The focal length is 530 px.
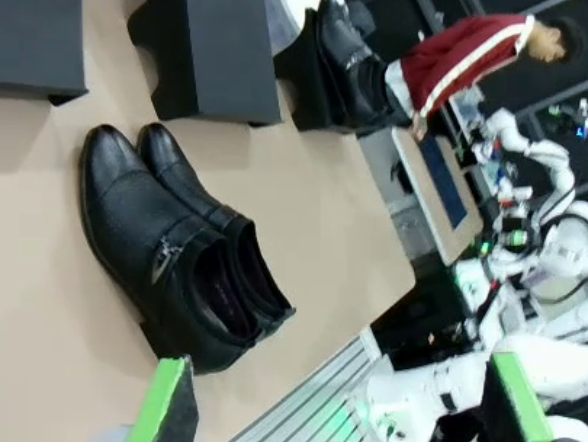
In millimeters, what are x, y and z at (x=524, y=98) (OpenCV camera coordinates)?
(2005, -1084, 4220)

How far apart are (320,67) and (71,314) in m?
0.694

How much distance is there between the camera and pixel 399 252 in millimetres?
1213

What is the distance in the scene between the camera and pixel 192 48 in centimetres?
62.0

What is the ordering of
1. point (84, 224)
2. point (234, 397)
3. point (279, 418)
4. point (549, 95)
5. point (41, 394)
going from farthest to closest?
1. point (549, 95)
2. point (279, 418)
3. point (234, 397)
4. point (84, 224)
5. point (41, 394)

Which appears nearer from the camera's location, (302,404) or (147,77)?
(147,77)

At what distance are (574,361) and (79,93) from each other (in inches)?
34.94

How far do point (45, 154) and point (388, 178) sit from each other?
2.061 m

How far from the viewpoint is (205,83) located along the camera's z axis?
0.634 m

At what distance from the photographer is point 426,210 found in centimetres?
201.6

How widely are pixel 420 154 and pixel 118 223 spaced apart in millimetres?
2003

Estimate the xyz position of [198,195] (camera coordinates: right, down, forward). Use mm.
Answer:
(-103, -27, 558)

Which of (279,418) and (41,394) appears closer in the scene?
(41,394)

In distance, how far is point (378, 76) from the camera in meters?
1.013

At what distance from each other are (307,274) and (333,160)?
34.3 cm

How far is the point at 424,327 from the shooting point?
208.7cm

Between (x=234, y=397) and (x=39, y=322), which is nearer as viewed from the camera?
(x=39, y=322)

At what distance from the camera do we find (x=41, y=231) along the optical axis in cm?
43.8

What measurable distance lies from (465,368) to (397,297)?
21.0 cm

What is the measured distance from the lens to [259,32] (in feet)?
2.538

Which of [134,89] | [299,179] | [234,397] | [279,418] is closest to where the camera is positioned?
[234,397]

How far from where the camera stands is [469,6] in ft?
14.050

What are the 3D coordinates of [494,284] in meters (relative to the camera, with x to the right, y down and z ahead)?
(0.864, 0.275, 2.156)
